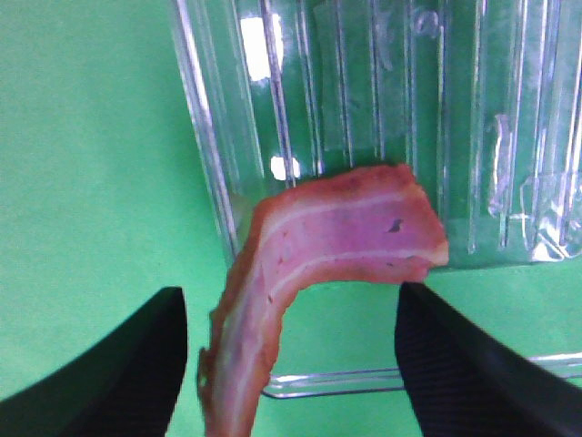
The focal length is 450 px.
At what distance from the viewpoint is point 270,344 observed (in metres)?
0.14

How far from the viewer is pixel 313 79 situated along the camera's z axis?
5.91 inches

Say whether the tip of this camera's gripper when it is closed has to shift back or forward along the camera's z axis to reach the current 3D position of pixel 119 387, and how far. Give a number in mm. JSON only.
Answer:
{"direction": "back", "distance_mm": 44}

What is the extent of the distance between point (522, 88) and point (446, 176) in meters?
0.04

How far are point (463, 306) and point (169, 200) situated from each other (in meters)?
0.13

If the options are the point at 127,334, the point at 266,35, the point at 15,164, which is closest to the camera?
the point at 127,334

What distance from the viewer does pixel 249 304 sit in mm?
122

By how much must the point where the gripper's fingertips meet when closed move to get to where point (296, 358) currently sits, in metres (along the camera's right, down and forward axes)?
(0.004, 0.040, 0.081)

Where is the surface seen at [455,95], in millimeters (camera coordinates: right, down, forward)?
(55, -35, 151)

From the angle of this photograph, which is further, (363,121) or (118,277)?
(118,277)

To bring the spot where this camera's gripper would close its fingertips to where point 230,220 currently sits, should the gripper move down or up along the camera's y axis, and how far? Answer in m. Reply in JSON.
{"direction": "up", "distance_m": 0.023}

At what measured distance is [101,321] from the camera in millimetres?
196

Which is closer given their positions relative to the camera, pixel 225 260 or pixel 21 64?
pixel 21 64

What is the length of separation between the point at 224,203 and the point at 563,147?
12.3 cm

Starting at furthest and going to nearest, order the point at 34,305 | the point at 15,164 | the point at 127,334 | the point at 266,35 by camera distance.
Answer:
the point at 34,305
the point at 15,164
the point at 266,35
the point at 127,334

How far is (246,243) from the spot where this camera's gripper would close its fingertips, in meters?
0.03

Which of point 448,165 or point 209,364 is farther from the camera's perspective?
point 448,165

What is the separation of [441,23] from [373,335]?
0.13 m

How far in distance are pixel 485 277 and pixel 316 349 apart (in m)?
0.08

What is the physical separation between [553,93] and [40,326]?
8.72 inches

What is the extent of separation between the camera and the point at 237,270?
4.91 inches

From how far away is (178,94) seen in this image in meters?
0.15

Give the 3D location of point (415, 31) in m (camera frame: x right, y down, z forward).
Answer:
(0.040, -0.053, 0.143)

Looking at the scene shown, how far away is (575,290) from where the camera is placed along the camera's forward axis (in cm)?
18.4

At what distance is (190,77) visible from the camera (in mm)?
152

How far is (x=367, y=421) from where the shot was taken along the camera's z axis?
0.22 metres

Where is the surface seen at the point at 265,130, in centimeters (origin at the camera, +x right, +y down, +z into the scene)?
(-0.8, -2.4, 15.8)
